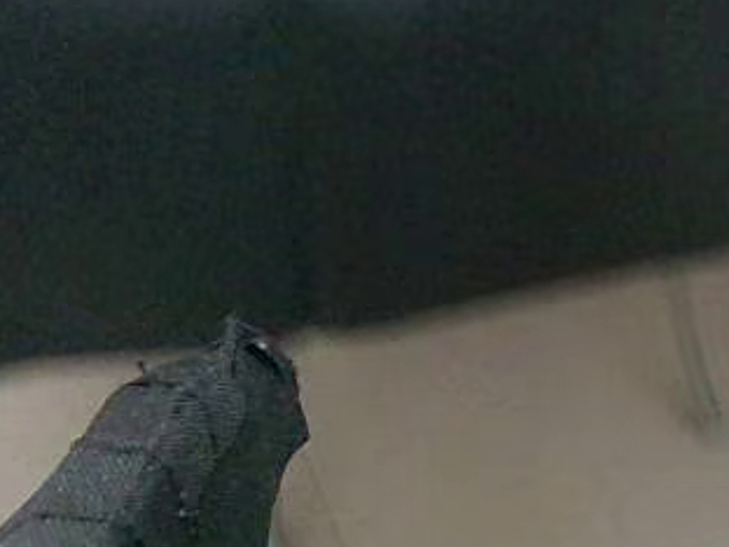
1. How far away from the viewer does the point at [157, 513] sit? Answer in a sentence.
The image puts the point at [157, 513] at a depth of 7.6 centimeters.
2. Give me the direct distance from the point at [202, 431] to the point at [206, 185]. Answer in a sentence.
The distance separating the point at [202, 431] and the point at [206, 185] is roughly 12.9 centimeters.
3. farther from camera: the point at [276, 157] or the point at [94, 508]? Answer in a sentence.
Checking the point at [276, 157] against the point at [94, 508], the farther from the camera turns out to be the point at [276, 157].
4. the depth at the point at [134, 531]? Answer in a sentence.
The distance between the lens and the point at [134, 531] is 7.3 centimeters.
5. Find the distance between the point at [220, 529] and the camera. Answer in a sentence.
The range from the camera to the point at [220, 529] is 8.6 centimeters.
